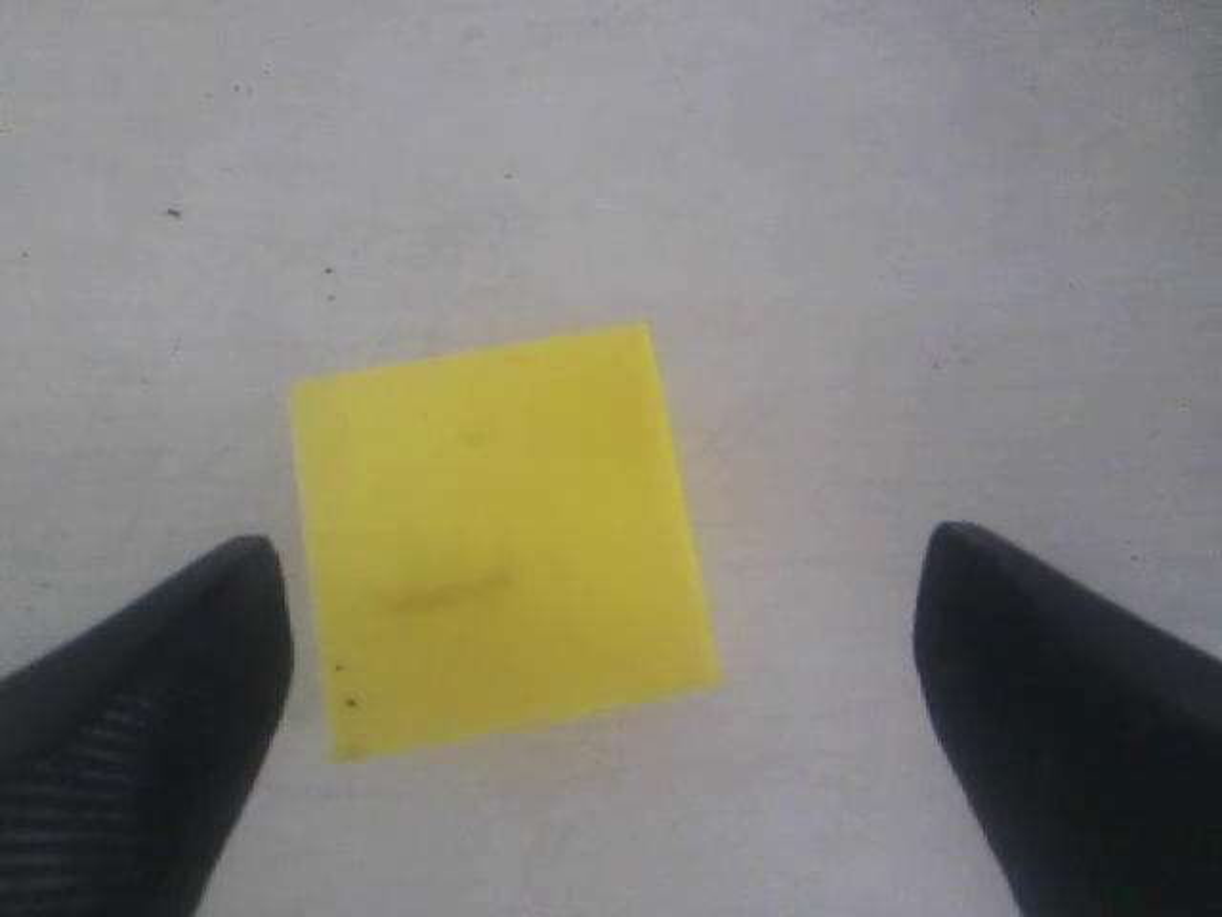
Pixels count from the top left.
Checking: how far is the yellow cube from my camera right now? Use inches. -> 6.0 inches
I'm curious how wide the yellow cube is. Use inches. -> 2.4 inches
